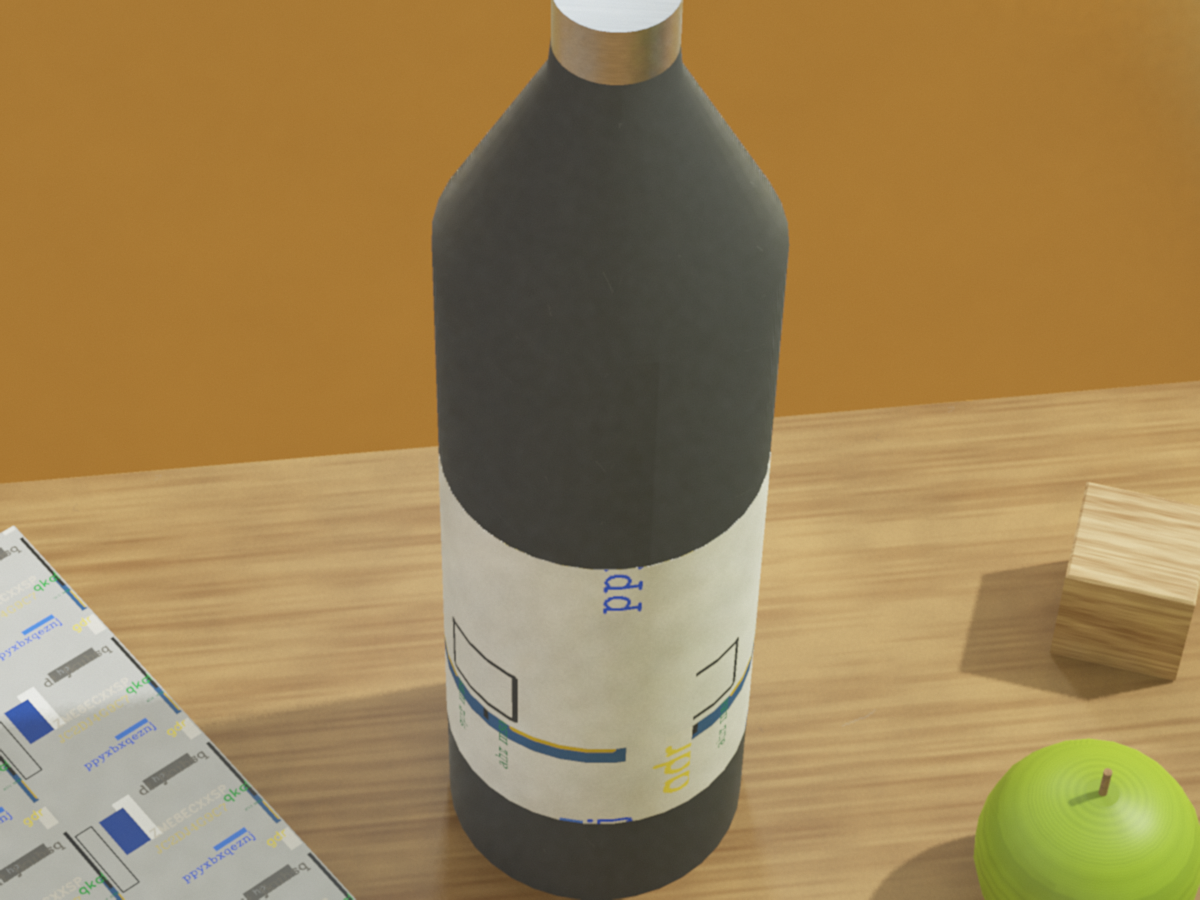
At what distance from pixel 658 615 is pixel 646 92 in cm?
16.1

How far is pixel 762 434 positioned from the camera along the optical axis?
79.0 centimetres

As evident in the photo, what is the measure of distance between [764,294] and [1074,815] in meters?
0.202

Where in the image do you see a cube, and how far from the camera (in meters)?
(1130,582), 0.940 meters

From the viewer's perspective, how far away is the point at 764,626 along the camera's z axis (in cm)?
97.6

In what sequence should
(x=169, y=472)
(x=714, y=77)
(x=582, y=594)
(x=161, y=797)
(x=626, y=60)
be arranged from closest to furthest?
(x=626, y=60) → (x=582, y=594) → (x=161, y=797) → (x=169, y=472) → (x=714, y=77)

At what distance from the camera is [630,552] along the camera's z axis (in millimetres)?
787

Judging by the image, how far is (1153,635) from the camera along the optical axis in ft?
3.119

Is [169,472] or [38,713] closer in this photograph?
[38,713]

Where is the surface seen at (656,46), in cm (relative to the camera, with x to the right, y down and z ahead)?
(1.3, -9.1, 70.0)

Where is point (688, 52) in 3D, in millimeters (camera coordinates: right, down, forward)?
(37, -167, 1305)

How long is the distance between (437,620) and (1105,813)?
0.228 meters

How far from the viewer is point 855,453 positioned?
102.4 centimetres

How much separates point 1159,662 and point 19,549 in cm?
35.6

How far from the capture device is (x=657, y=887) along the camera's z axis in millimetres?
911

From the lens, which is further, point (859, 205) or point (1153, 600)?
point (859, 205)

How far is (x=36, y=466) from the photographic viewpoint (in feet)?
4.754

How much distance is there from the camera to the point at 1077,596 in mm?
947
